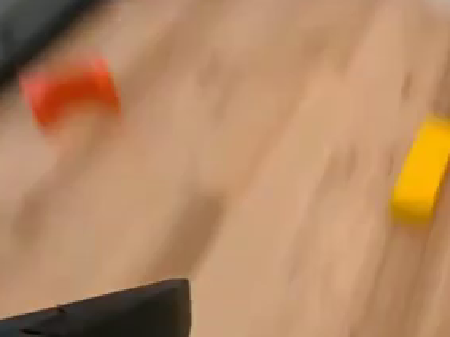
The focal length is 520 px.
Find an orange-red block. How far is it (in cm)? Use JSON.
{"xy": [56, 91], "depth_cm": 37.9}
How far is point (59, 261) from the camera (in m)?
0.314
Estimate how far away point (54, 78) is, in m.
0.374
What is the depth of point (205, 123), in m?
0.384
